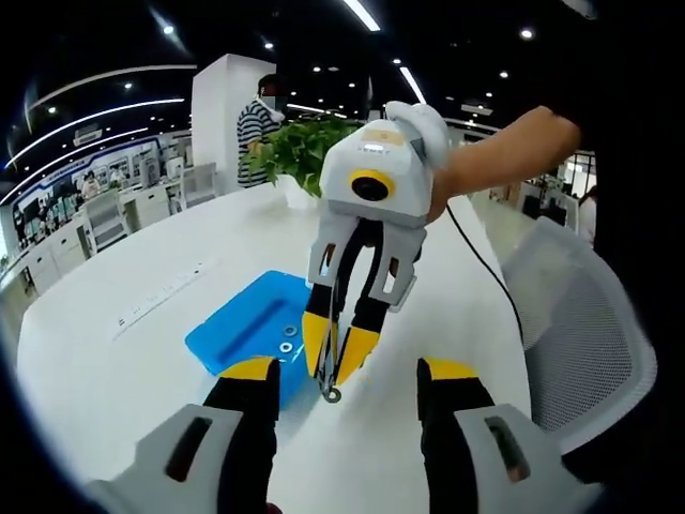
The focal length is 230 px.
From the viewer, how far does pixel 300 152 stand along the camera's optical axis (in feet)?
1.992

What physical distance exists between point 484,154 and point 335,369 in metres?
0.246

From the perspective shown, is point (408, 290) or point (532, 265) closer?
point (408, 290)

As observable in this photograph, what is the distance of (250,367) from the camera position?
0.086 m

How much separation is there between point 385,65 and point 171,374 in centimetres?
472.8

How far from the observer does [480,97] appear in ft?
11.042

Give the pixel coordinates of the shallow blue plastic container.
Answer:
(238,329)

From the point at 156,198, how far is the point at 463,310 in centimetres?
263.7

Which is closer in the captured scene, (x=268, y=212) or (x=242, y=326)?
(x=242, y=326)

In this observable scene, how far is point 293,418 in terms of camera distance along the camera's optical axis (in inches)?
6.86

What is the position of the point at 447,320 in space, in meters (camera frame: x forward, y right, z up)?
(0.300, 0.148, -0.093)

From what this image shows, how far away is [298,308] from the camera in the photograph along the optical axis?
31.5 centimetres

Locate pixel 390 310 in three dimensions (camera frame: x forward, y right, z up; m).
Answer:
(0.156, 0.031, -0.037)

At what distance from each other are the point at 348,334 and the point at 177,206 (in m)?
2.642

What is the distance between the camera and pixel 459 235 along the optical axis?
60.0 centimetres

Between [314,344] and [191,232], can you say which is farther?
[191,232]

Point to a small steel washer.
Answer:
(333, 395)

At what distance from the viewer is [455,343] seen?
26.1 cm

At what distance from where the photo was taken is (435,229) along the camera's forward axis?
628 millimetres
